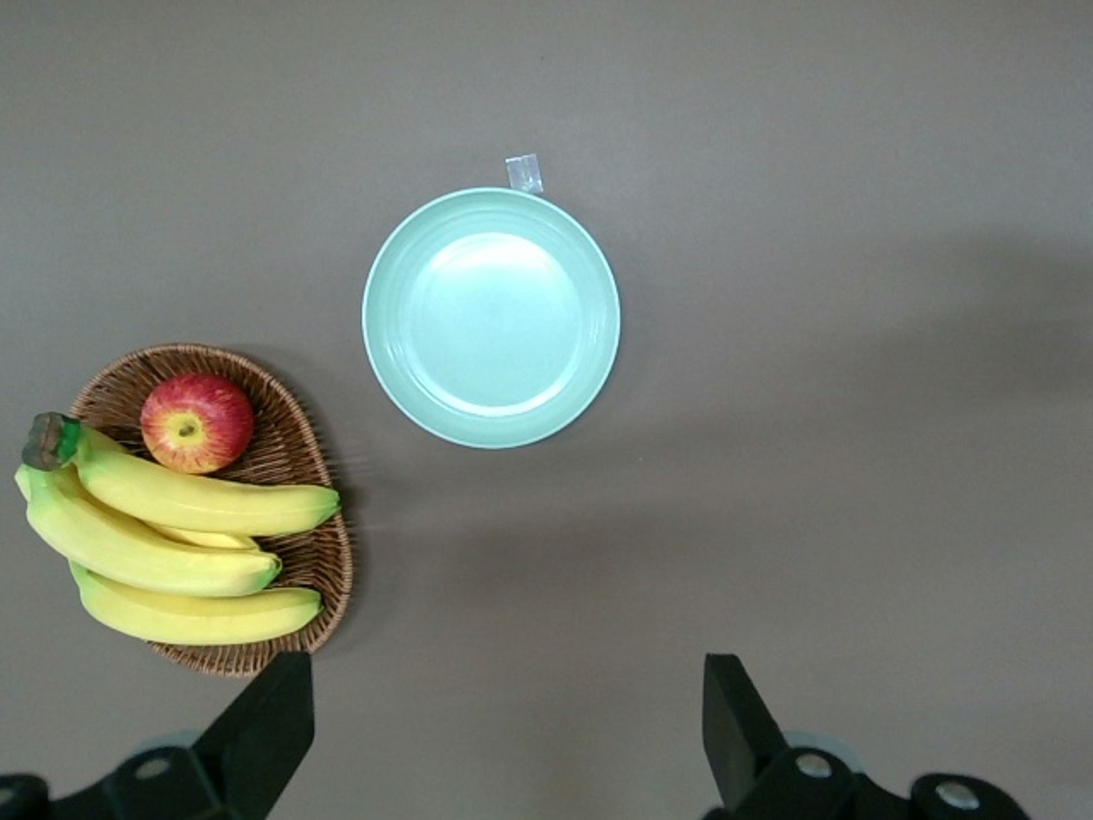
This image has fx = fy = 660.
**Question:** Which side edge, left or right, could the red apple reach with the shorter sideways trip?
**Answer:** left

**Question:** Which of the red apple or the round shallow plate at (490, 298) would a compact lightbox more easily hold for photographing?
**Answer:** the red apple

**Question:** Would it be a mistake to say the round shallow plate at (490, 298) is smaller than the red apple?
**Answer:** yes

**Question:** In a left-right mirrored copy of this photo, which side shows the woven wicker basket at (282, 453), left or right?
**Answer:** right

